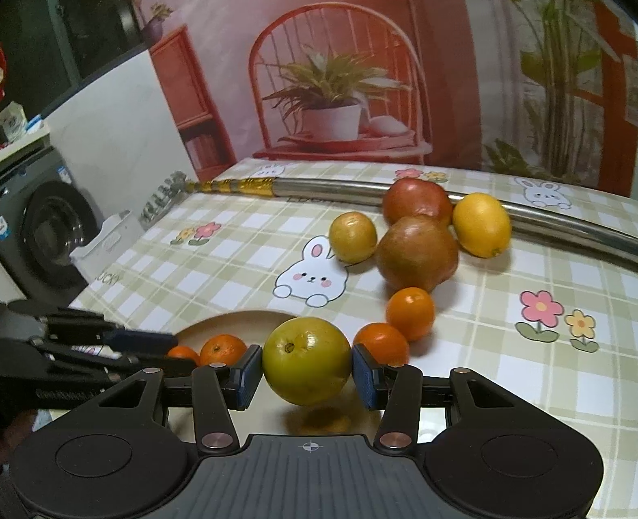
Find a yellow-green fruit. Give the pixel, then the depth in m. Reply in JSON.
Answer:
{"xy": [307, 360], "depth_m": 0.119}

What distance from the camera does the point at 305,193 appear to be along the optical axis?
0.41m

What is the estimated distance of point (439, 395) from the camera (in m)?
0.08

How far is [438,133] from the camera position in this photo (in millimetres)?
584

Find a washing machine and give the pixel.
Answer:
(45, 235)

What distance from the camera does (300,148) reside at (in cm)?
75.5

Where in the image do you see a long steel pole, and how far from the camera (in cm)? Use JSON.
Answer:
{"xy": [565, 227], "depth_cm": 23.2}

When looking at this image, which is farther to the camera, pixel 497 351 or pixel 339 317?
pixel 339 317

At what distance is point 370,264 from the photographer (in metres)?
0.29

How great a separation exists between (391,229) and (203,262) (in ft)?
0.80

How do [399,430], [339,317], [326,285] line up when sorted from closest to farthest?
[399,430]
[339,317]
[326,285]

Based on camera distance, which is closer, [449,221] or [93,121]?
[449,221]

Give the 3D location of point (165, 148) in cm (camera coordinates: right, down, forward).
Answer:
(-69.3, -52.1, 119.6)

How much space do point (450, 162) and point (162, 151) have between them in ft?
3.94

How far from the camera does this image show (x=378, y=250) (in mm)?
239

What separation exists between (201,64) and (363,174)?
601 mm

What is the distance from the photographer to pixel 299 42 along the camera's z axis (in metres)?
0.56

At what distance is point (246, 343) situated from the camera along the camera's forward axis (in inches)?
9.26

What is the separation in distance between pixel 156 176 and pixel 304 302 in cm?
131.9

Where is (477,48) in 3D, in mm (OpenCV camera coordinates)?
(308, -414, 422)
